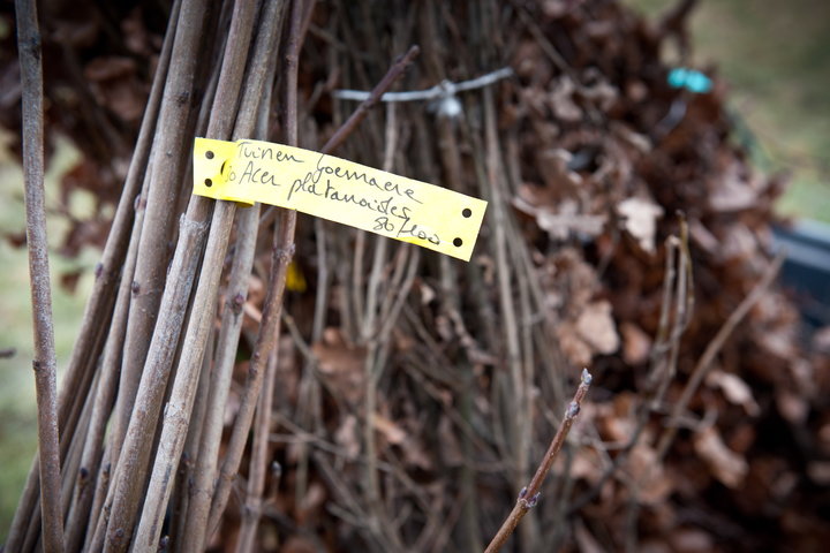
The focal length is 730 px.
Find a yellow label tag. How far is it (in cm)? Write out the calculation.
Position in the image: (339, 194)
Endpoints: (194, 157), (480, 226)
Size in pixels = sqrt((480 - 194)**2 + (226 - 157)**2) = 294 px
Real size ~ 12.0 cm
Distance from the camera = focal length * real size / size in pixels = 730 * 12.0 / 294 = 29.8 cm
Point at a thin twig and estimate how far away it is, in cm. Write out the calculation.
Position in the image: (711, 355)
Endpoints: (658, 461), (781, 254)
Size in pixels = sqrt((781 - 658)**2 + (461 - 254)**2) = 241 px
Real size ~ 15.0 cm
Distance from the camera = focal length * real size / size in pixels = 730 * 15.0 / 241 = 45.4 cm
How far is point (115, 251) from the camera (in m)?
0.322
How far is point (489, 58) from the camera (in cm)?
44.1
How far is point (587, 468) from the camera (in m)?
0.539
